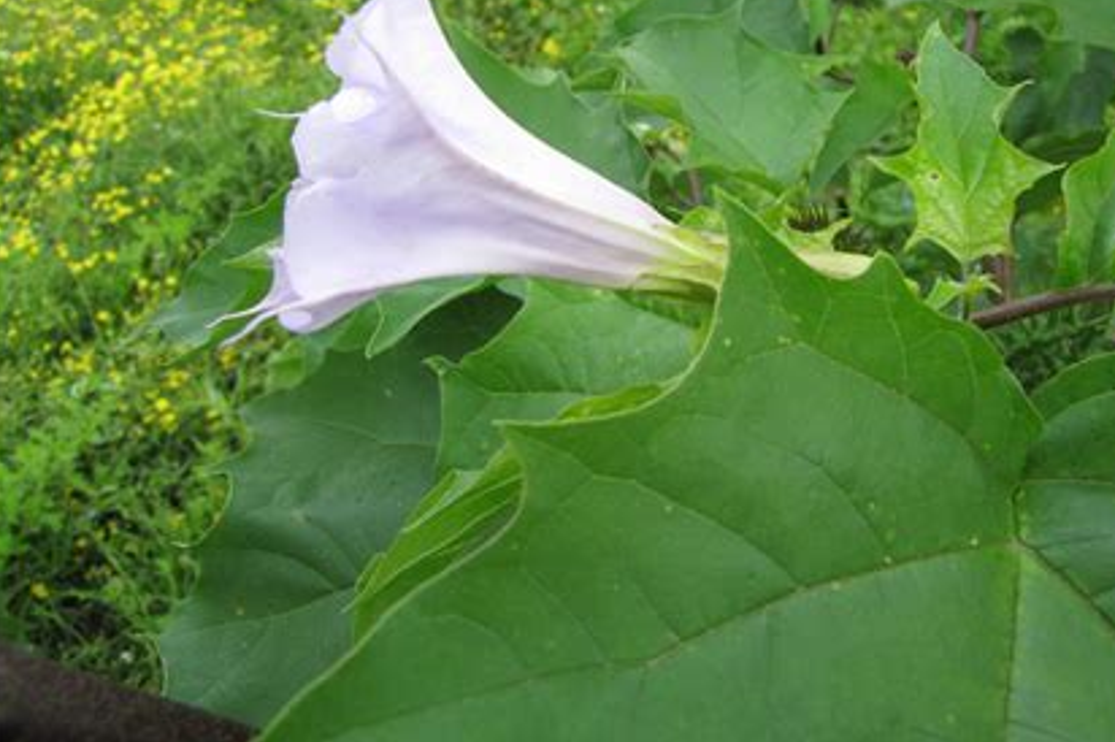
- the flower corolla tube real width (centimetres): 4
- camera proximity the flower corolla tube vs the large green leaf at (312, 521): flower corolla tube
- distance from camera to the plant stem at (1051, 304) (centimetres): 33
